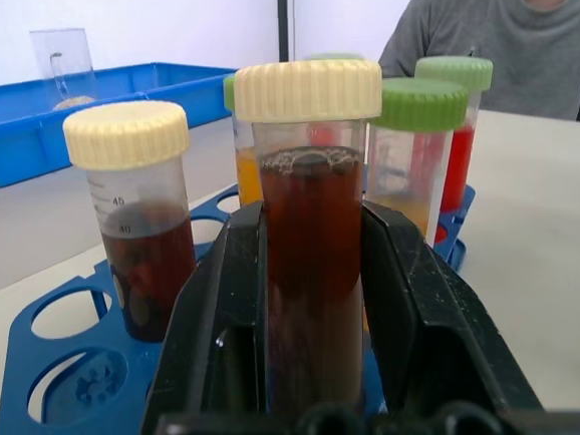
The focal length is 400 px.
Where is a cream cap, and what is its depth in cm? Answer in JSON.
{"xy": [116, 136], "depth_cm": 10.2}
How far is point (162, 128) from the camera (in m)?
0.108
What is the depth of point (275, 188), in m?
0.086
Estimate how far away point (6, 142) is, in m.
0.339
